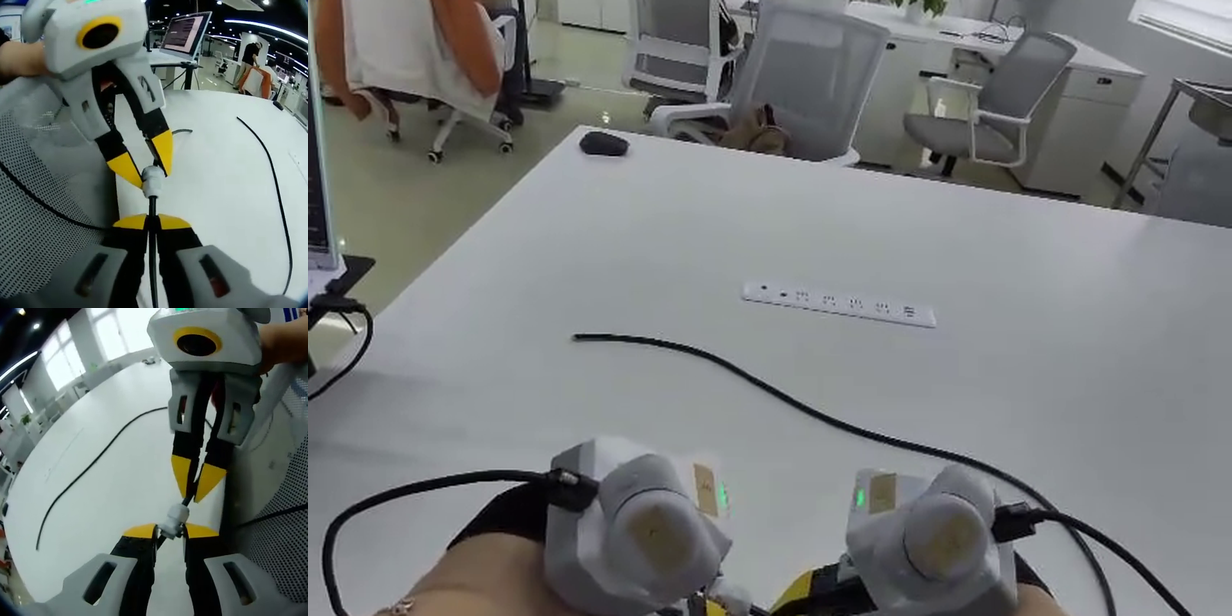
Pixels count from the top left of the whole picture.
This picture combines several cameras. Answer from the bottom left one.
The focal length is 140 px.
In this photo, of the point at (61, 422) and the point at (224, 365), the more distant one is the point at (61, 422).
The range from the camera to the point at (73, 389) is 264cm.
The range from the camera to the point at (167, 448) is 32cm.
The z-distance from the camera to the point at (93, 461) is 37cm.
